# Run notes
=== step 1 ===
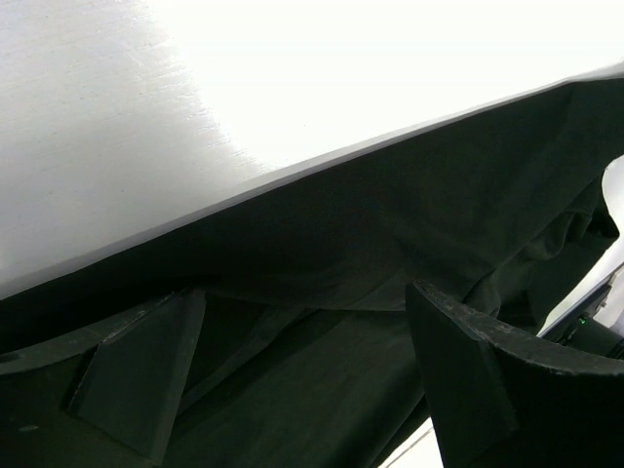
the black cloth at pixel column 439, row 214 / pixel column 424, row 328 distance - 0.094 metres
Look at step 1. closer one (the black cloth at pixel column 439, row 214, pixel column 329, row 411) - the black cloth at pixel column 439, row 214
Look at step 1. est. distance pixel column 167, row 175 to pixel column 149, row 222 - 0.016 metres
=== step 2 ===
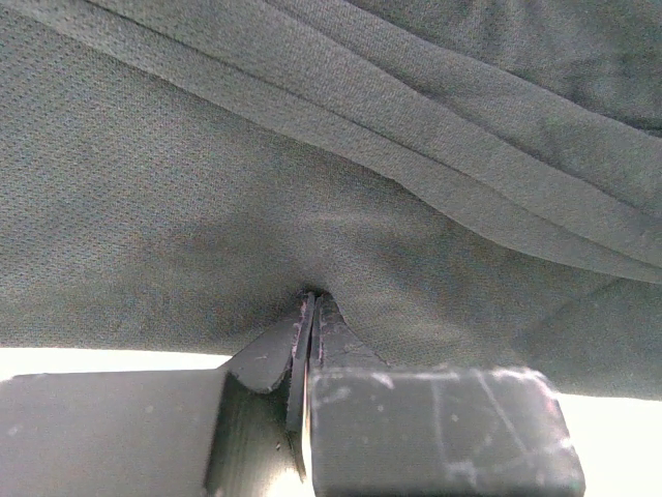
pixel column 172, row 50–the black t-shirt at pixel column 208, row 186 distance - 0.034 metres
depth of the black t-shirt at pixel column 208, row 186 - 0.111 metres
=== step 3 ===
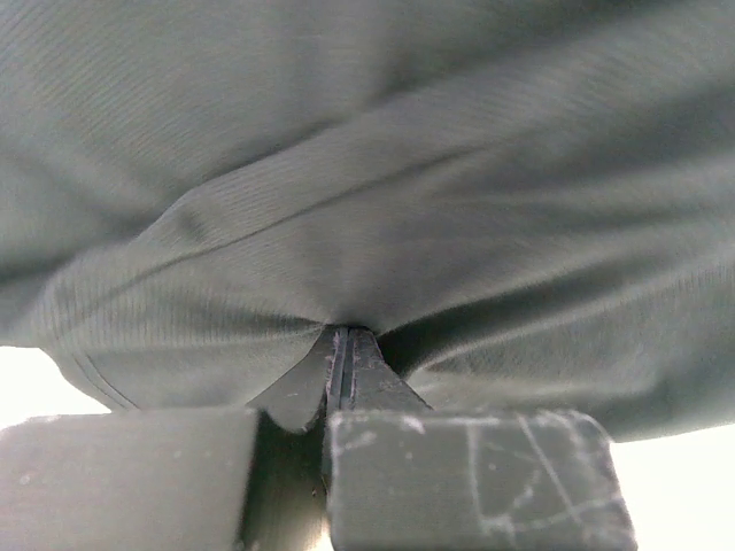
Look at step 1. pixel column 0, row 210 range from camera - 0.098 metres
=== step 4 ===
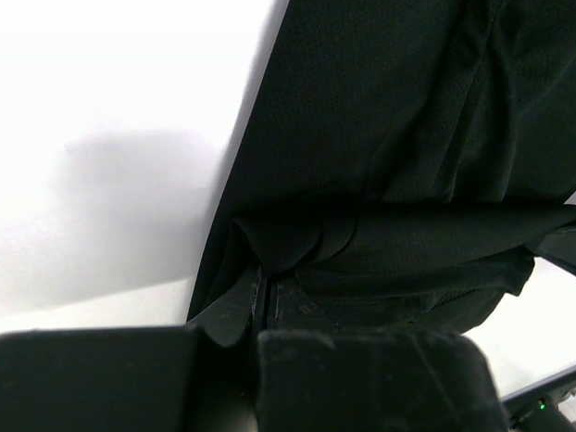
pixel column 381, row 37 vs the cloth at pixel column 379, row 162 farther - the cloth at pixel column 379, row 162
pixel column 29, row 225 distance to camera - 0.105 metres
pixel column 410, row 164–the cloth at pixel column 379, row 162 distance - 0.015 metres
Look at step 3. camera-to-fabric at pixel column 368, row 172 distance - 0.104 metres
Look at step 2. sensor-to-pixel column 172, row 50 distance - 0.097 metres
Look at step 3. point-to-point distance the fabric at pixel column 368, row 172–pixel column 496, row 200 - 0.032 metres
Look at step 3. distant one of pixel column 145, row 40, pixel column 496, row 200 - pixel column 496, row 200
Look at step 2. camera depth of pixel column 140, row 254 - 0.111 metres
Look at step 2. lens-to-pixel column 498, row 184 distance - 0.119 metres
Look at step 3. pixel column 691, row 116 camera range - 0.089 metres
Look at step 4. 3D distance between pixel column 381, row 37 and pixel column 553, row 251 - 0.171 metres
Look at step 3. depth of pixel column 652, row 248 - 0.110 metres
